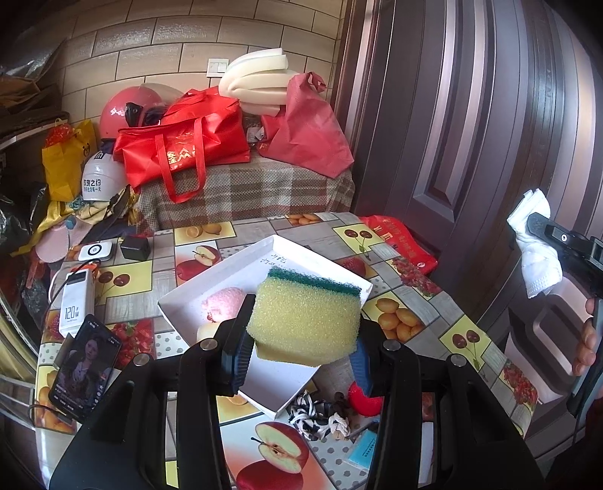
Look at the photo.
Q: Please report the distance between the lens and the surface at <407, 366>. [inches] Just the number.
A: 2.5
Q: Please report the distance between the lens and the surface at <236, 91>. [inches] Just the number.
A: 23.4
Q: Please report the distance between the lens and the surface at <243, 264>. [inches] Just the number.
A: 18.8
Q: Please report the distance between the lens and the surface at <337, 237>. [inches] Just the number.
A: 25.0
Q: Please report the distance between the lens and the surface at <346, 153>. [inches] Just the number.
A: 28.1
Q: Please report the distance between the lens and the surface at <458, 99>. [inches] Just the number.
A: 21.4
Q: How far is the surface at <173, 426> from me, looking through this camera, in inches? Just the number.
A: 7.8
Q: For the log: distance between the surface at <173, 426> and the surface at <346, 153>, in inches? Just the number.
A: 32.1
